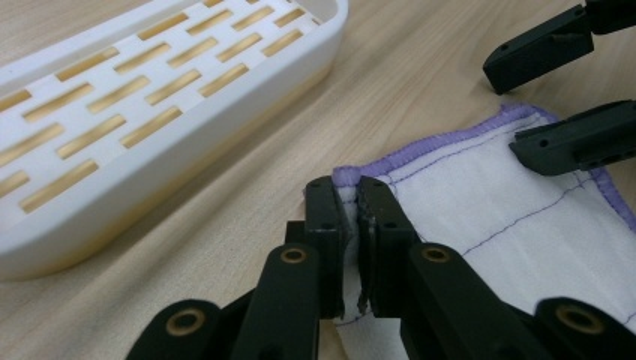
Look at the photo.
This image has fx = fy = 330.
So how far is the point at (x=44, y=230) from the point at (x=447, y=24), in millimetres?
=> 195
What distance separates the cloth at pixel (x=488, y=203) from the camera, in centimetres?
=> 11.1
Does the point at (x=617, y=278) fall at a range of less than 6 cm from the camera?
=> no
